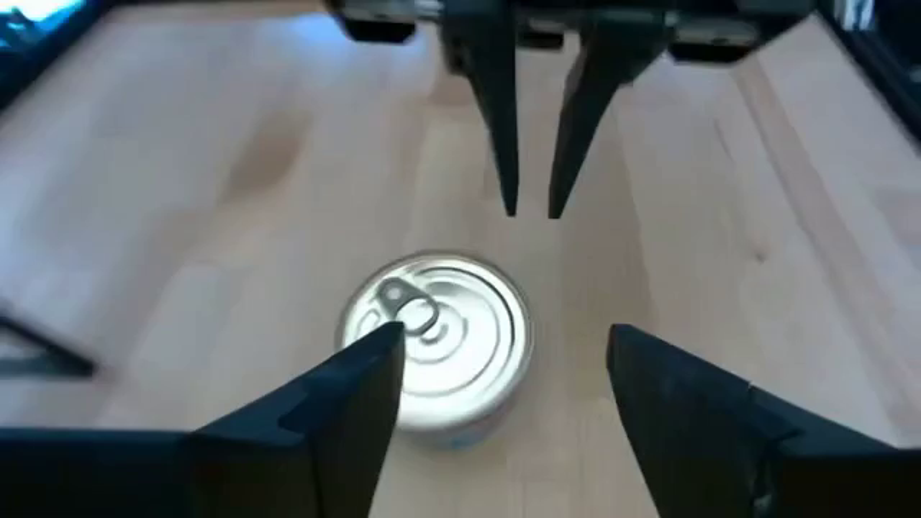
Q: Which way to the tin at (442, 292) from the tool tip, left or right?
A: left
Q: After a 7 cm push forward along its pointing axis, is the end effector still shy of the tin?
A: Yes
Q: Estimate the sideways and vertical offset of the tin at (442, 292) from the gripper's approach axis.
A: Left 2.1 cm; down 3.3 cm
